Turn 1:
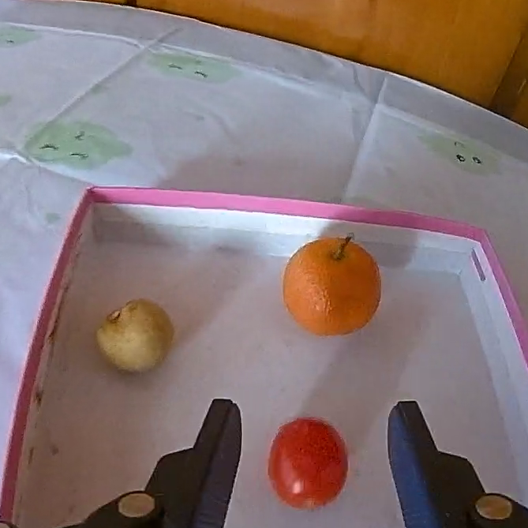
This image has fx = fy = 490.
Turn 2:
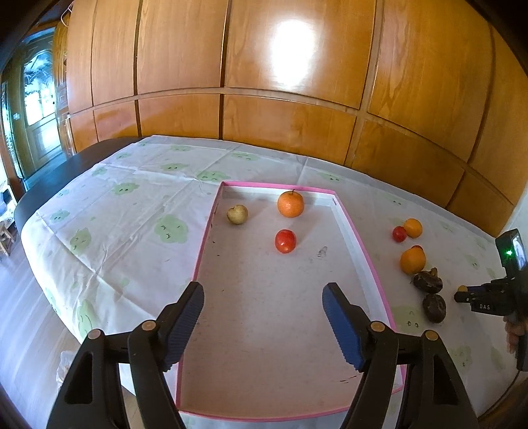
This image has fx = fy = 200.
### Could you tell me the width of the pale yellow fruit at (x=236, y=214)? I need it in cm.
3 cm wide.

